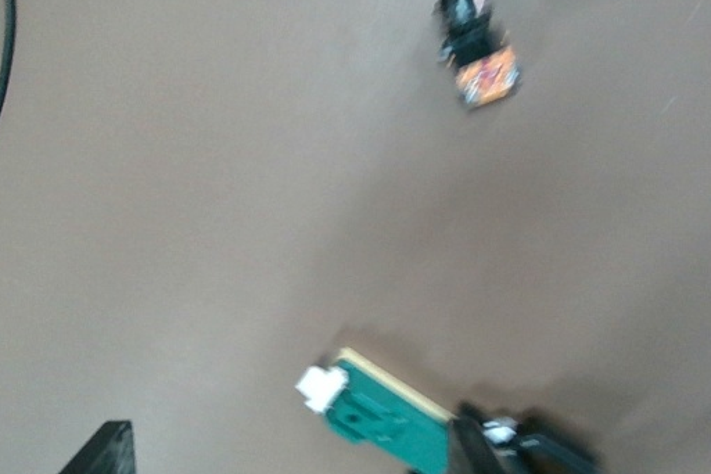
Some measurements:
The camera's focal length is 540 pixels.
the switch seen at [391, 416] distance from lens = 15.8 inches.
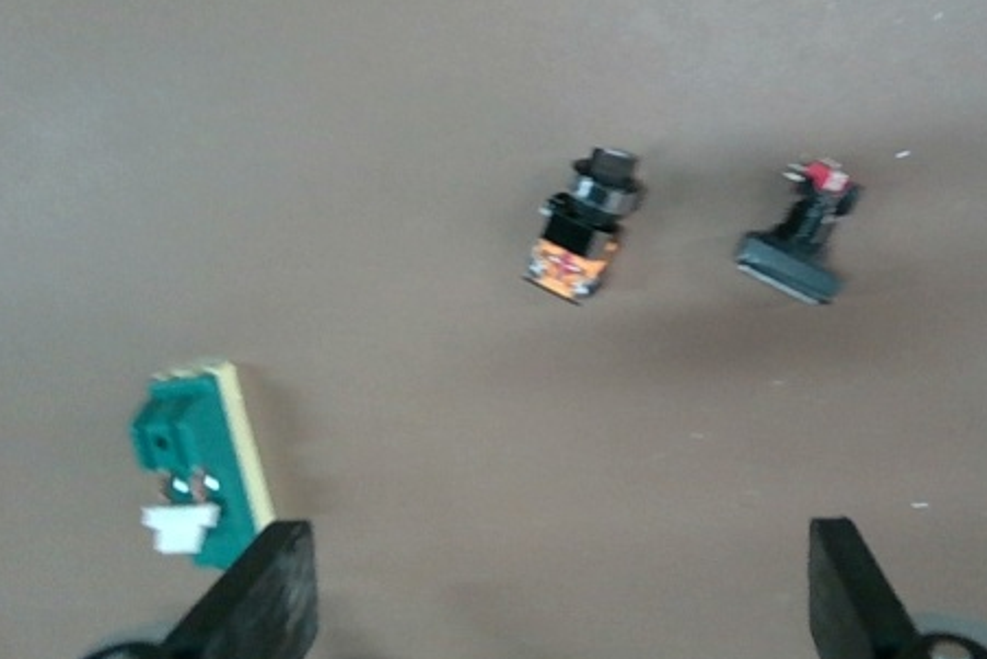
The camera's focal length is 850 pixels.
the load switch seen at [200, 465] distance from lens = 18.8 inches.
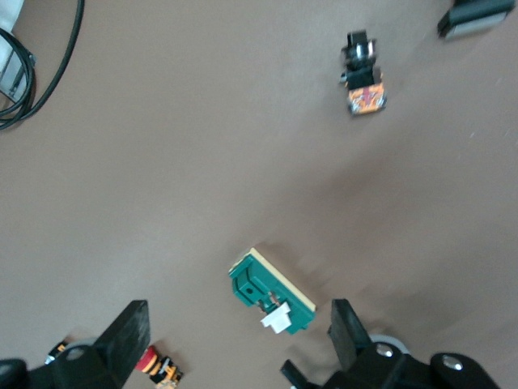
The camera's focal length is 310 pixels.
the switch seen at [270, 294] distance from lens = 15.3 inches.
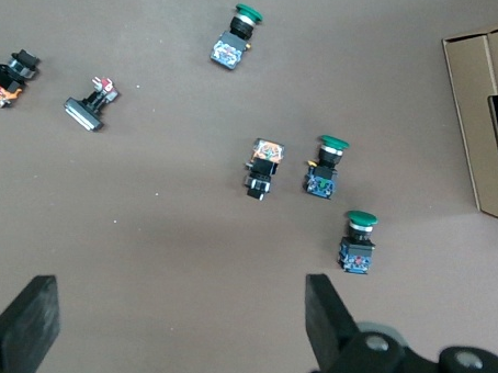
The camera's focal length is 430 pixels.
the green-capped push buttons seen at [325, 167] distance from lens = 21.7 inches.
